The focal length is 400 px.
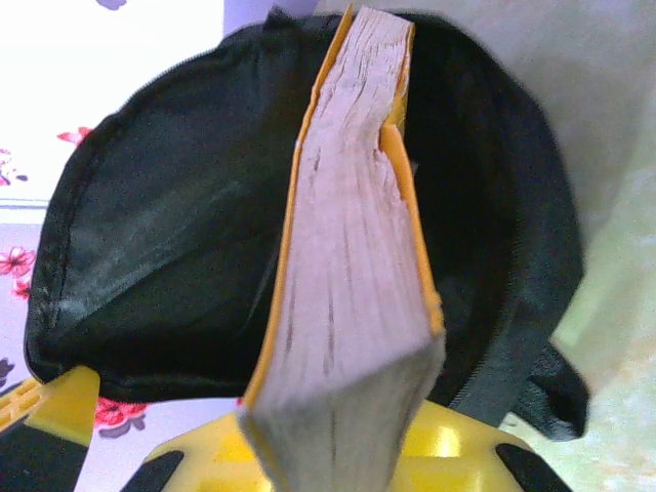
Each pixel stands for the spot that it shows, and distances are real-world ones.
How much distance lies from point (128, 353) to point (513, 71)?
27.6cm

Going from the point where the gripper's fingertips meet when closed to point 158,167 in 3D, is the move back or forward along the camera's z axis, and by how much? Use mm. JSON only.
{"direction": "forward", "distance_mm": 96}

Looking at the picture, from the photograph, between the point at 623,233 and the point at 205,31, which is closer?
the point at 623,233

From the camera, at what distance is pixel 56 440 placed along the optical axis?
19.6 cm

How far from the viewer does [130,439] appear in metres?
0.686

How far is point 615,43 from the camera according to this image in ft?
0.600

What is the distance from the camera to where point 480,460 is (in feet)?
0.191

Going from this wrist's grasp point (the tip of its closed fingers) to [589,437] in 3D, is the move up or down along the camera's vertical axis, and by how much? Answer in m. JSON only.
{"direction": "down", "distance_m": 0.057}

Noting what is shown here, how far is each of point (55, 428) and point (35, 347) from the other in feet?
0.136

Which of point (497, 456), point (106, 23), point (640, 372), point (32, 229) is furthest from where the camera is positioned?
point (32, 229)

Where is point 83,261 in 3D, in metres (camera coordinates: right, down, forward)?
(-0.118, 0.007, 0.189)

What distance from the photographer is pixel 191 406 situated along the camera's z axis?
29.33 inches

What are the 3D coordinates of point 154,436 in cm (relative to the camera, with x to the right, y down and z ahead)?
(-31.3, 33.6, 70.1)

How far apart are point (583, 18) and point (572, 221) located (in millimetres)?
101

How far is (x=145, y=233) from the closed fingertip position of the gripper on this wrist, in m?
0.141

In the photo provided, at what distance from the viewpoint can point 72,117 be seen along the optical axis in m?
0.588

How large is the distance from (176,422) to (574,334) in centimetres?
71.7

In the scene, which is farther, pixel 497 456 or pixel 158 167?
pixel 158 167

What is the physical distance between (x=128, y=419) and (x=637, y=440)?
74.8 centimetres

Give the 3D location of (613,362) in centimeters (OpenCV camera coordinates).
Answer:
(13.2, 5.4, 18.4)

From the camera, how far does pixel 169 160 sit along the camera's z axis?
191mm

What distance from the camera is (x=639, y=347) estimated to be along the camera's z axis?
175 mm

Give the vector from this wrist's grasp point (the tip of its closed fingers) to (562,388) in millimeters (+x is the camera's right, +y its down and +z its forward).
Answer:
(118, 37, 112)

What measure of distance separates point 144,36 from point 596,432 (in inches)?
23.02

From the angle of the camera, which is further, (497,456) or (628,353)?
(628,353)

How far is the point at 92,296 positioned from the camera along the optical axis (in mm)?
204

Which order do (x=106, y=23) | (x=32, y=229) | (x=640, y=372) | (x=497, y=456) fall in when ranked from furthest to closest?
(x=32, y=229)
(x=106, y=23)
(x=640, y=372)
(x=497, y=456)
